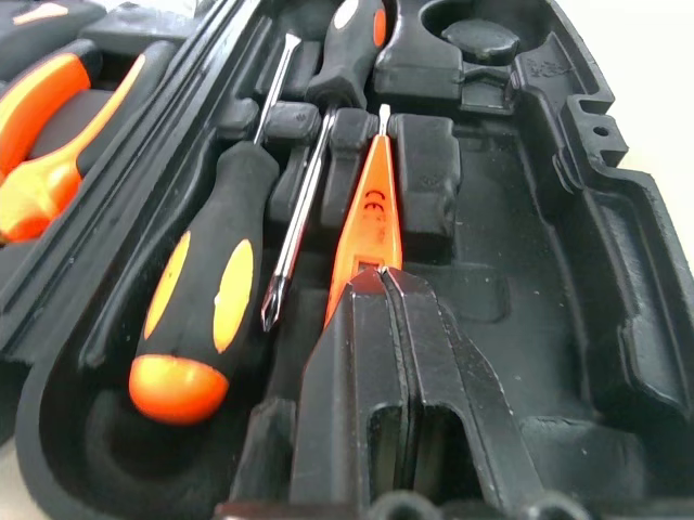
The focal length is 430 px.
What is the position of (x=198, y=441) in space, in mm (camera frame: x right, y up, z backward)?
(-34, -41, -97)

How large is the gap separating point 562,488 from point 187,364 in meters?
0.09

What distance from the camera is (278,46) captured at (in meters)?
0.19

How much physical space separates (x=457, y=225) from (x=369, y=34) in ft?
0.32

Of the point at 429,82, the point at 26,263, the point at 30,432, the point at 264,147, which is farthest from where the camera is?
the point at 429,82

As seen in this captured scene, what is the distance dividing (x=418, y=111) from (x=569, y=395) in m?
0.12

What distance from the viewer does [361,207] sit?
122mm

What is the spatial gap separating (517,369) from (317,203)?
73 mm

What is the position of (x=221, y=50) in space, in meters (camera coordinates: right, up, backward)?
(-0.049, 0.083, -0.166)

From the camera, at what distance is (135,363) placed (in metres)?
0.09

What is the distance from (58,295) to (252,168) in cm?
6.2

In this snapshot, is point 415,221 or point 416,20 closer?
point 415,221

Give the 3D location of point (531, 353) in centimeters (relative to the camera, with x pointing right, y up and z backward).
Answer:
(4.9, -2.5, -11.4)

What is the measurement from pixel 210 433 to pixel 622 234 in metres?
0.12

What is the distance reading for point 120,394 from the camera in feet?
0.32

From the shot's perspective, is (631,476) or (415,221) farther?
(415,221)

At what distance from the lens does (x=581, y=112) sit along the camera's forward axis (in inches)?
5.58

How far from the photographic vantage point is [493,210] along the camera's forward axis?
0.479 ft

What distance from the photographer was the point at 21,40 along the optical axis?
171 millimetres

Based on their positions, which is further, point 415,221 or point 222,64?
point 222,64

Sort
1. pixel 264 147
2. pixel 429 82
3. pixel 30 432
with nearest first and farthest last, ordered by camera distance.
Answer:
pixel 30 432
pixel 264 147
pixel 429 82

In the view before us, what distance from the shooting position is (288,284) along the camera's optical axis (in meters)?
0.11

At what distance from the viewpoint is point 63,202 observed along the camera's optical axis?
0.391ft
